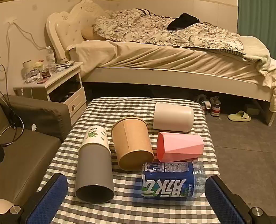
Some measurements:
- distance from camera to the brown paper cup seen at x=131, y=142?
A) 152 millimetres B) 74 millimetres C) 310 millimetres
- C
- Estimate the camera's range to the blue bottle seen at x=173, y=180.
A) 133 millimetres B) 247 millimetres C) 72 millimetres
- B
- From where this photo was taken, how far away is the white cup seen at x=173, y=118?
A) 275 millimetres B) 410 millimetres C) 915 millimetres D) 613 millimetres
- B
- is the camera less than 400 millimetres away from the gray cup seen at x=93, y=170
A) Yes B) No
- A
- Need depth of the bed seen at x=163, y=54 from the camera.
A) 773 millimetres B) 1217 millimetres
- B
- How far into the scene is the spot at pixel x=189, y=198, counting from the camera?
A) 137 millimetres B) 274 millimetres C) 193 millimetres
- B
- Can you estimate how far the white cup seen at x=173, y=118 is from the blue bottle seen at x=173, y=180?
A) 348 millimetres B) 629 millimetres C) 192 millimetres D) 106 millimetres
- C
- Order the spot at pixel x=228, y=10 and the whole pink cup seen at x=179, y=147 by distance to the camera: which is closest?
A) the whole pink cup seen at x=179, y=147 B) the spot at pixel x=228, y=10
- A
